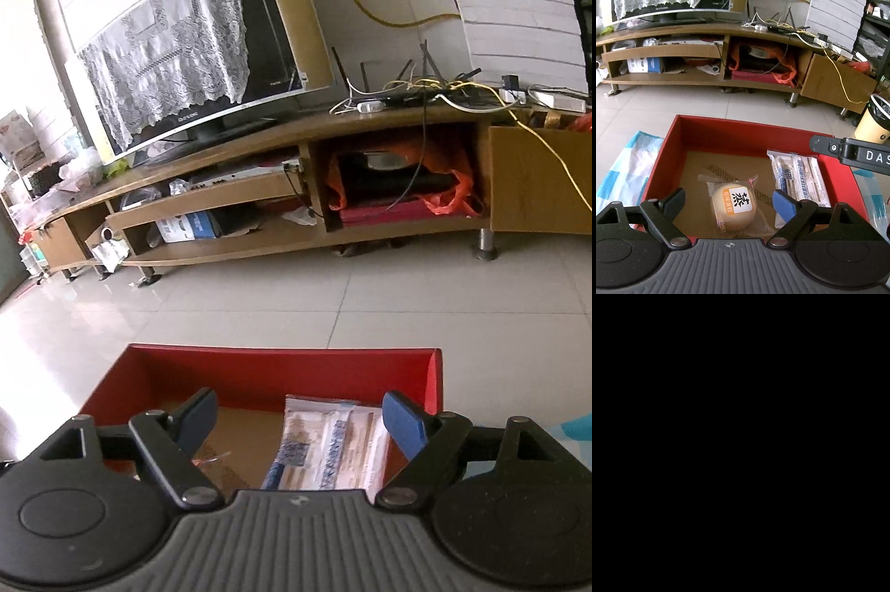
- What distance is the spot at pixel [680, 21] from the camera at?
- 26.9 inches
- Which is nearest the camera out of the matt red box @ [655, 167] and the spot at pixel [845, 80]?
- The matt red box @ [655, 167]
- Between the spot at pixel [816, 223] and the spot at pixel [847, 126], what's closest to the camera?
- The spot at pixel [816, 223]
